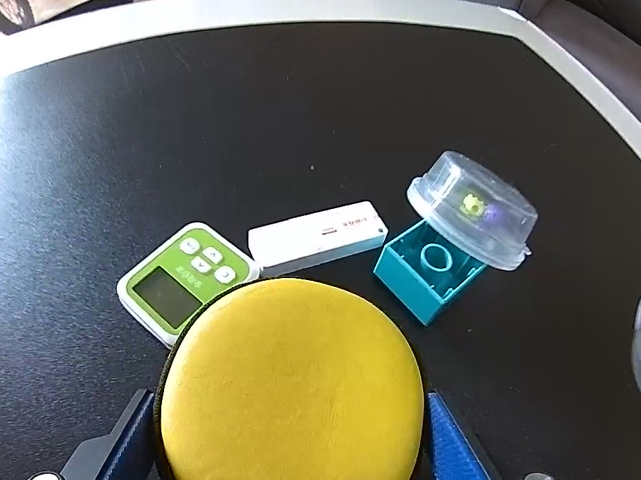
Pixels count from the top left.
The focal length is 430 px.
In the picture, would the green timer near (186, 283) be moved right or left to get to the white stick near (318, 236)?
right
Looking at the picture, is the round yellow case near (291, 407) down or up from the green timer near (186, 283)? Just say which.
down
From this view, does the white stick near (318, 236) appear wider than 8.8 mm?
yes
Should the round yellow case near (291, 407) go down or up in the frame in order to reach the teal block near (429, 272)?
up
